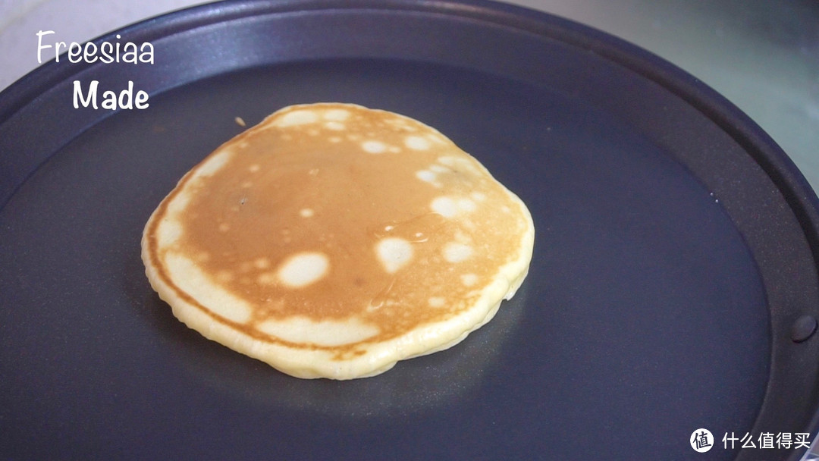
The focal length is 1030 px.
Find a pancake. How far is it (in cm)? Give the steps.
Position in the image: (338, 241)
Endpoints: (142, 247), (531, 237)
Size in pixels = √((531 − 142)² + (247 − 237)²) = 389 px
Physical size ≈ 11.7 cm
Distance from the camera = focal length × physical size ÷ size in pixels = 1030 × 11.7 ÷ 389 = 31.0 cm
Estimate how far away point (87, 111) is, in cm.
36.2
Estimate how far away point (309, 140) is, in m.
0.345
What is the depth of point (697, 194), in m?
0.345
